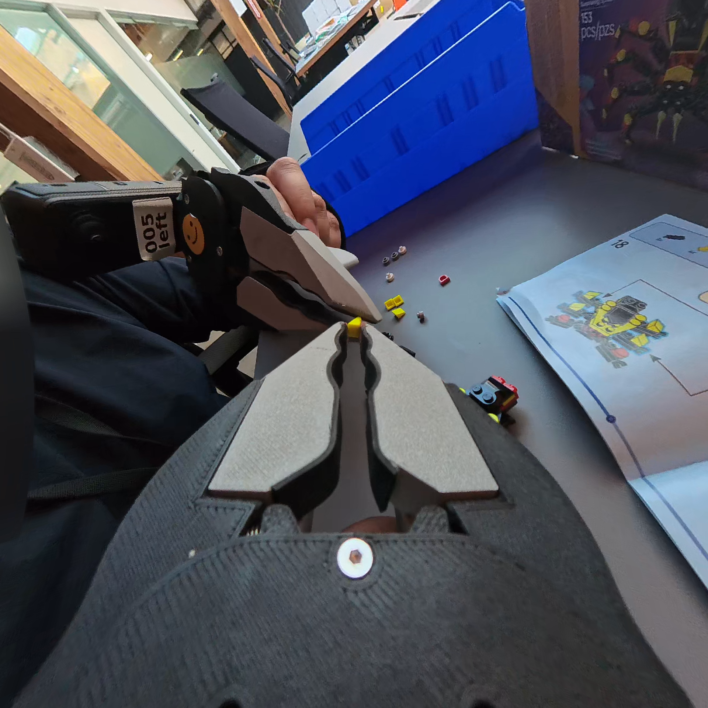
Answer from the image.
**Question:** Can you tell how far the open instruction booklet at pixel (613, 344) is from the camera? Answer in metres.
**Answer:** Looks like 0.14 m.

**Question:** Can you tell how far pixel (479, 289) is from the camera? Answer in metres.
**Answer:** Looks like 0.23 m.

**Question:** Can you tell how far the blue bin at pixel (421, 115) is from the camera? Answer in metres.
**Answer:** Looks like 0.28 m.

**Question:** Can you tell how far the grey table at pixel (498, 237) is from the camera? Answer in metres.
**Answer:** Looks like 0.25 m.

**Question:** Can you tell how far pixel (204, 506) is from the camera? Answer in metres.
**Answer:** Looks like 0.06 m.

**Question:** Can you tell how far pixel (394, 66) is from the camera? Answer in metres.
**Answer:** Looks like 0.40 m.

